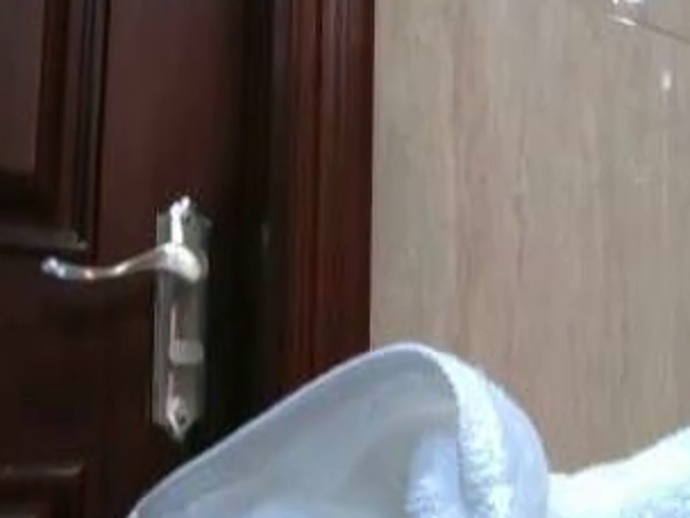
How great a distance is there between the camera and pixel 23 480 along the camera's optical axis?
1.876 feet

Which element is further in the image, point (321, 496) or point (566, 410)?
point (566, 410)

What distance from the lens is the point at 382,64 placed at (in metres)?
0.612

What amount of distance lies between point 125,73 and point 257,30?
11.0 centimetres

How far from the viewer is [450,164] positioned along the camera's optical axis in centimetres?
62.1

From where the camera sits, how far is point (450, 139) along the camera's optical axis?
624 mm

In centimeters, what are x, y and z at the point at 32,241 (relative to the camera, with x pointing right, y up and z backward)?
(-23.5, 0.9, -59.6)

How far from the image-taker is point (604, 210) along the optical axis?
0.670 meters

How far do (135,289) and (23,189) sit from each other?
97mm

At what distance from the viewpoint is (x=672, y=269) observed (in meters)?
0.691

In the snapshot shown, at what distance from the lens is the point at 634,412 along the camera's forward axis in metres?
0.653

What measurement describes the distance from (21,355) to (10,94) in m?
0.151

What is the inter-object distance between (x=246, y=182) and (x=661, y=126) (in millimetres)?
404

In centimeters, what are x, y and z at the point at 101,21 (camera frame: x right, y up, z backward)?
(-19.4, 14.3, -63.6)

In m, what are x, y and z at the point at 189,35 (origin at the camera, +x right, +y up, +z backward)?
(-0.128, 0.141, -0.655)

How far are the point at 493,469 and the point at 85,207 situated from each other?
1.622ft

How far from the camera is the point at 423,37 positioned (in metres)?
0.628

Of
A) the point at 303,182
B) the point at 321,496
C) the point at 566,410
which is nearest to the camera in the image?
the point at 321,496

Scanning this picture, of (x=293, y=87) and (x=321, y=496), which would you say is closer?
(x=321, y=496)

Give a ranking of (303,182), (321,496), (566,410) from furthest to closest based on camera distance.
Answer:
1. (566,410)
2. (303,182)
3. (321,496)

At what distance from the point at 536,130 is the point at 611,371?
0.178 meters

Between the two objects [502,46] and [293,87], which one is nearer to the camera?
[293,87]

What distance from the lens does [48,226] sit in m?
0.601
